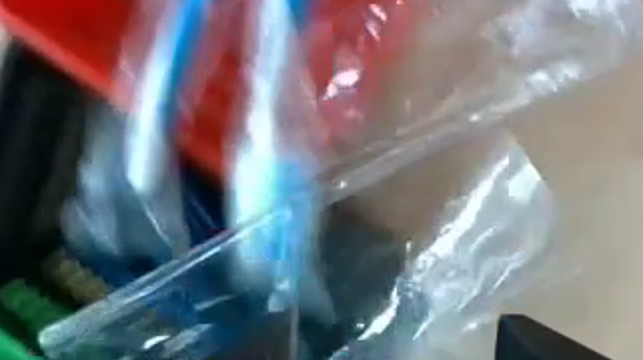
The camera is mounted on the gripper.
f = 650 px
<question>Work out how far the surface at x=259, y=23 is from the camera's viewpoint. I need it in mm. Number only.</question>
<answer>172</answer>
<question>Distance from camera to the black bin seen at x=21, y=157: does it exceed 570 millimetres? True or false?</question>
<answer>False</answer>
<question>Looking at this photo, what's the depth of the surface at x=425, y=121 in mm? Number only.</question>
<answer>224</answer>
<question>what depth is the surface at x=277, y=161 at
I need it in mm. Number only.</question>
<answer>176</answer>
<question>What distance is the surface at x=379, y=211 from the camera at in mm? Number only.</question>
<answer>237</answer>
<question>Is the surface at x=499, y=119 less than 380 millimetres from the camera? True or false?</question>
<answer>True</answer>
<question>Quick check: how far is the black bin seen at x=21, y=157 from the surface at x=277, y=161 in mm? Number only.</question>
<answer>118</answer>
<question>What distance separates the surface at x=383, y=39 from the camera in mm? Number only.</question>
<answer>214</answer>
